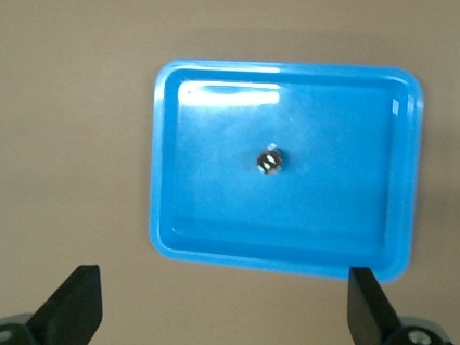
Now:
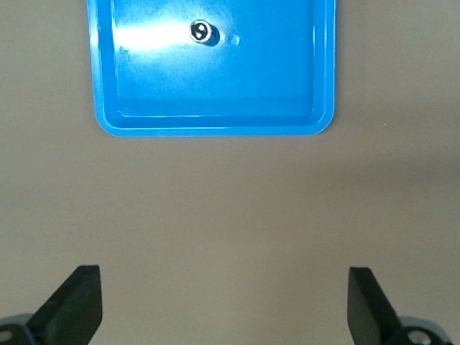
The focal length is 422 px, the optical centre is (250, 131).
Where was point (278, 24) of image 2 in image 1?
[352, 156]
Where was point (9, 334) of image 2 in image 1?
on the gripper
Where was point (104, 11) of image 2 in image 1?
[170, 126]
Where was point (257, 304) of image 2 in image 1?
out of view
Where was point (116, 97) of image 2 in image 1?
[172, 213]
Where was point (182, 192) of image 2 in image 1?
[230, 323]
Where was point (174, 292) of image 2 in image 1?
out of view
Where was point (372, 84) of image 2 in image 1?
[453, 231]
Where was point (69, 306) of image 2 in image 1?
on the gripper
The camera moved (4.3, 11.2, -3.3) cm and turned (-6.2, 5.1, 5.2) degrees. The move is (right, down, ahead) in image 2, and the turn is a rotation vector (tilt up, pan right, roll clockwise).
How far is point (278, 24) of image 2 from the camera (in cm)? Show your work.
In image 1: (352, 156)
Lens distortion: small
Without the rotation = (352, 156) rotated by (6.2, -5.1, -5.2) degrees = (313, 103)
Shift in y = 103 - 24 = 79 px
Pixels from centre = 103 - 131 = -28 px
Depth = (focal length · move down - pixels from centre · move ahead) / shift = (422 · 11.2 - (-28) · (-3.3)) / 79 = (4726.4 - 92.4) / 79 = 4634 / 79 = 58.7 cm
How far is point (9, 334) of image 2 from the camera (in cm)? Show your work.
In image 1: it moves with the camera, so can't triangulate
Depth ≈ 10.5 cm
